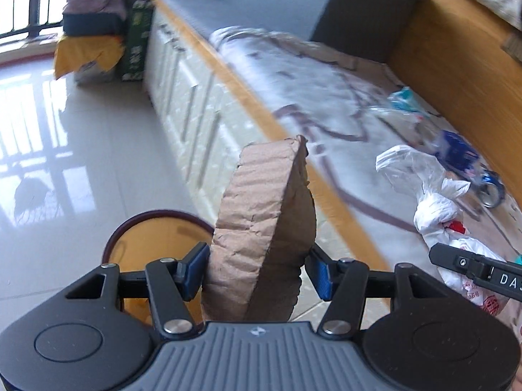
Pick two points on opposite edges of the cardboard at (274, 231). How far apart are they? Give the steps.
Physical span: about 4.8 cm
Edges: (216, 221), (314, 239)
Span in the image = sqrt((314 - 216)^2 + (239 - 221)^2) = 100 px
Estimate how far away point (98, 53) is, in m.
0.955
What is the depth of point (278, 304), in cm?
11.8
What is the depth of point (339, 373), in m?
0.044
